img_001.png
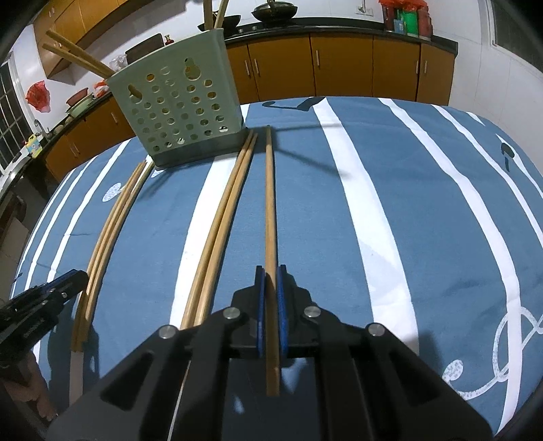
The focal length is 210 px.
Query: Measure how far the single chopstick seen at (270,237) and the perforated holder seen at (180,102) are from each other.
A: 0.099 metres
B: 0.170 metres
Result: B: 0.170 metres
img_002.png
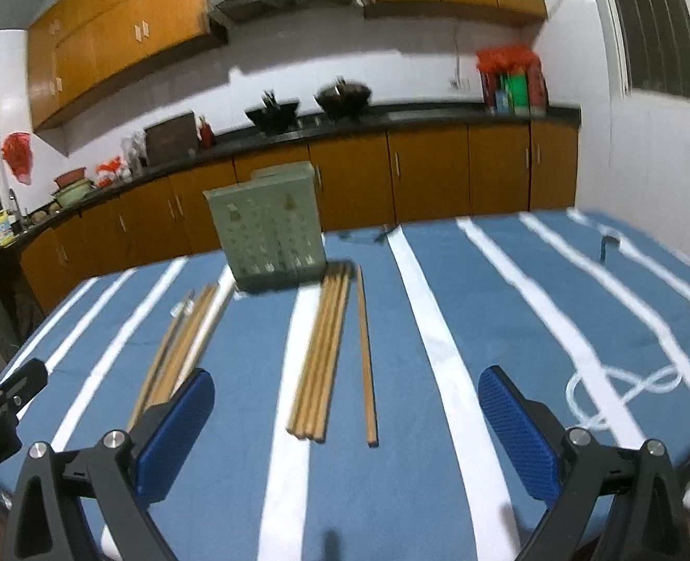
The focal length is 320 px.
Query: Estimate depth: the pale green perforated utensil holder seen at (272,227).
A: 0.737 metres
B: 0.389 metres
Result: B: 0.389 metres
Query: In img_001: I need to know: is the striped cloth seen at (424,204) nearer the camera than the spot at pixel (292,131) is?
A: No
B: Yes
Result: B: Yes
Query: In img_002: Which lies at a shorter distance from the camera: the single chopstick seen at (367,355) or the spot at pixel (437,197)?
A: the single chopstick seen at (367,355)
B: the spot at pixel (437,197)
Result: A: the single chopstick seen at (367,355)
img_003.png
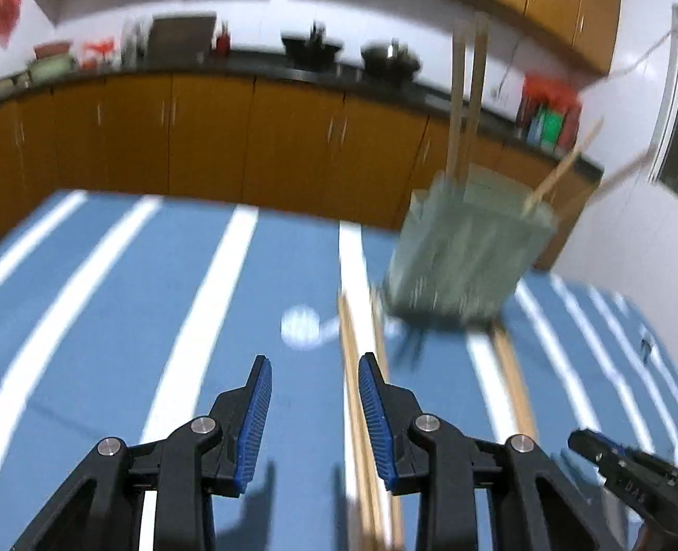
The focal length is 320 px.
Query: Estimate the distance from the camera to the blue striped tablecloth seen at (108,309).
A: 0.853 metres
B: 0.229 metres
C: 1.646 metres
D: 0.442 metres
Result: B: 0.229 metres
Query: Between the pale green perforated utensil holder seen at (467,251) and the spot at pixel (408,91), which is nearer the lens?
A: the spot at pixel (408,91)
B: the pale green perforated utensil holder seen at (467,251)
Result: B: the pale green perforated utensil holder seen at (467,251)
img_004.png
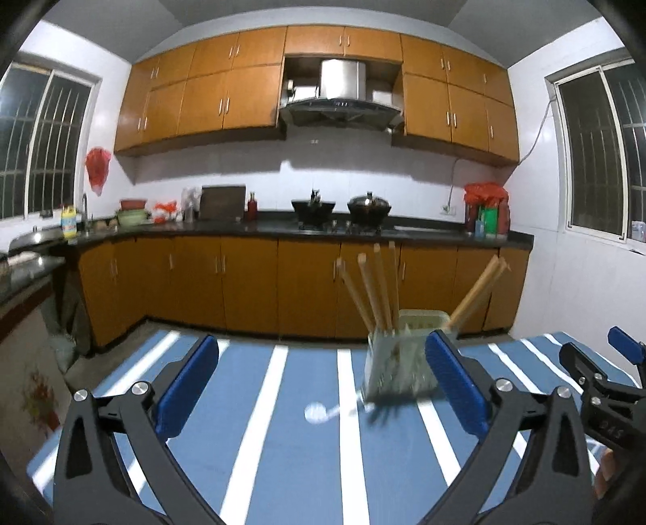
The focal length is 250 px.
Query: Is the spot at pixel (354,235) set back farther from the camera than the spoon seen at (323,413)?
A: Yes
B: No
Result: A: Yes
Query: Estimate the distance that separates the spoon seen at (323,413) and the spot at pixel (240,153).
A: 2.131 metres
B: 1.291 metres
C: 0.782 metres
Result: A: 2.131 metres
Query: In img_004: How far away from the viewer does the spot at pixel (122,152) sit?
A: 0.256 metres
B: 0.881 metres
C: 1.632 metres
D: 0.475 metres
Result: C: 1.632 metres
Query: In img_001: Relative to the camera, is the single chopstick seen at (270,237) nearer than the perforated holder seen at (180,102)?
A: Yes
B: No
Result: A: Yes
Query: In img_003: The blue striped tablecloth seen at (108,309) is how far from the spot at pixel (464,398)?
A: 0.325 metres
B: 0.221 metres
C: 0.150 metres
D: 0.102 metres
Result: A: 0.325 metres
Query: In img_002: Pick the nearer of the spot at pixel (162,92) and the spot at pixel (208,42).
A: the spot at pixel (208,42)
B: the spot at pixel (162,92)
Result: A: the spot at pixel (208,42)
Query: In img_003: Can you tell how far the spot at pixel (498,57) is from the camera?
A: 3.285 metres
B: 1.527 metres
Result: B: 1.527 metres
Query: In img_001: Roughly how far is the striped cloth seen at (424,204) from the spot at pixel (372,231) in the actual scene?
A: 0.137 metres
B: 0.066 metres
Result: B: 0.066 metres
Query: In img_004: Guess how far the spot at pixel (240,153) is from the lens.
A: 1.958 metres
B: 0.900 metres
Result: A: 1.958 metres
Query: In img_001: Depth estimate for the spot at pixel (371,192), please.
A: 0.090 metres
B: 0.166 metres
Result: B: 0.166 metres
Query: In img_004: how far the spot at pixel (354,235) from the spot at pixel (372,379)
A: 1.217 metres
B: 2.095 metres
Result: A: 1.217 metres
